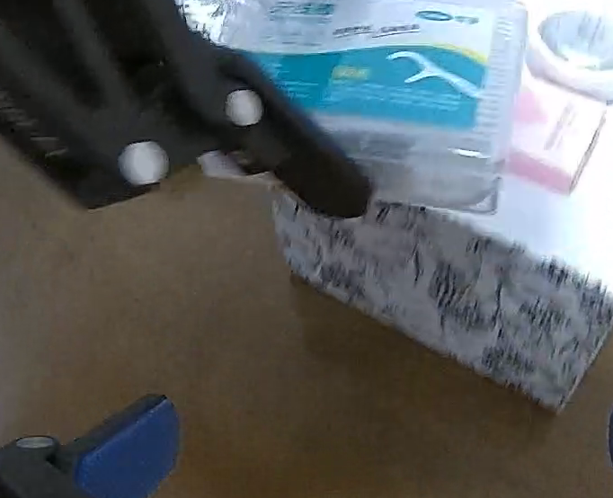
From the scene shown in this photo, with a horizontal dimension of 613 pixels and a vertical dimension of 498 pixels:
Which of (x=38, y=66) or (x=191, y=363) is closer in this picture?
(x=38, y=66)

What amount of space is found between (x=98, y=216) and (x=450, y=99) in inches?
11.07

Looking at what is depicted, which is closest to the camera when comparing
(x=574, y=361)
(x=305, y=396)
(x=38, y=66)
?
(x=38, y=66)

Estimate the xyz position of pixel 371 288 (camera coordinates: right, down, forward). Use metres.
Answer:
(0.029, 0.018, 0.301)

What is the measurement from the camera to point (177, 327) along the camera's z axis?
1.091 feet

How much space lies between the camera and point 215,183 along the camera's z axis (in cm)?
38.4

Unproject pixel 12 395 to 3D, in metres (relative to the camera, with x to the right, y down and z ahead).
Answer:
(-0.154, 0.075, 0.319)

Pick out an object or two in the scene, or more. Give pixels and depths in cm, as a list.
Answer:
- round white tin [585,48]: 37.7 cm
- pink packet [555,146]: 35.0 cm

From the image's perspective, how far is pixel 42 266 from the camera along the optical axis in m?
0.363

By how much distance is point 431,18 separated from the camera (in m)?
0.159

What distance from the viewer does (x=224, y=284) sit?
1.129 feet

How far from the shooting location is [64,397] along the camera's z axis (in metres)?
0.316

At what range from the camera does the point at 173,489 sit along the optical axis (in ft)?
0.933

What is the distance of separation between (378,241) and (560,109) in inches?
6.77

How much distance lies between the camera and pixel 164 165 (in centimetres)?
10.7

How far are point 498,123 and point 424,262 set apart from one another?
0.121m

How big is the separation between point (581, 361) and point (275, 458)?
0.138m
